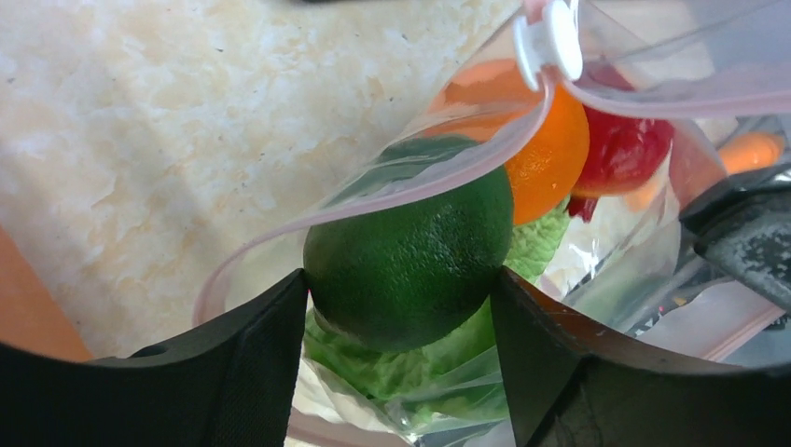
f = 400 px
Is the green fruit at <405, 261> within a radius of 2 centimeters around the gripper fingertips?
No.
